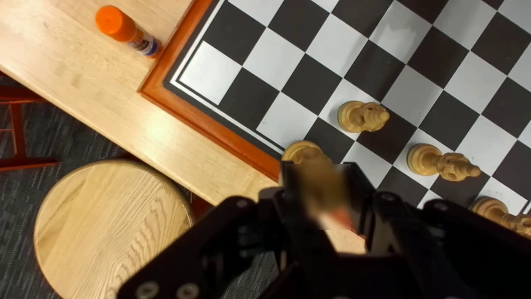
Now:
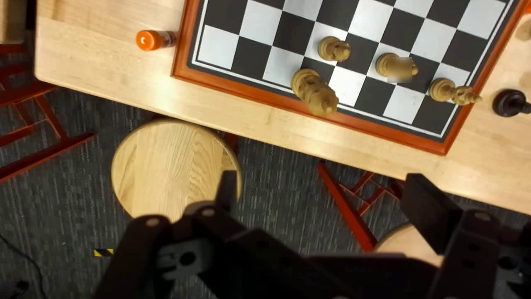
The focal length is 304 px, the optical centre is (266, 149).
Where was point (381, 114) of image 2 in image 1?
hidden
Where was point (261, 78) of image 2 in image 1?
[255, 128]
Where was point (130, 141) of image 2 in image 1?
[79, 175]
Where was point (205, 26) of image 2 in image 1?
[203, 43]
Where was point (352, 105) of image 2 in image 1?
hidden
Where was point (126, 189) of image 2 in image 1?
[49, 232]
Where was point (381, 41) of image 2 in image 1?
[420, 127]
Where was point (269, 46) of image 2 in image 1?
[277, 91]
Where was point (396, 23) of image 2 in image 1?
[444, 110]
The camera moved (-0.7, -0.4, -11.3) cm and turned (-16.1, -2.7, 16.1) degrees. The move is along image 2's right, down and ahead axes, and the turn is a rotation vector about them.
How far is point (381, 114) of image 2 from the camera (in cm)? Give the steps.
In image 1: hidden, so can't triangulate
Estimated depth ≈ 38.4 cm
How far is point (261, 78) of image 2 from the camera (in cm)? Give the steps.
In image 1: (255, 128)
Lens distortion: small
Corrected for the turn = (255, 128) rotated by (16.1, 2.7, -16.1) degrees = (251, 41)
Parallax in y = 41 − 78 = -37 px
Pixels from centre = 41 − 149 = -108 px
Depth = (focal length × move down − pixels from centre × move ahead) ÷ parallax = (304 × (-0.4) − (-108) × (-11.3)) ÷ (-37) = (-121.6 − 1220.4) ÷ (-37) = -1342 ÷ (-37) = 36.3 cm
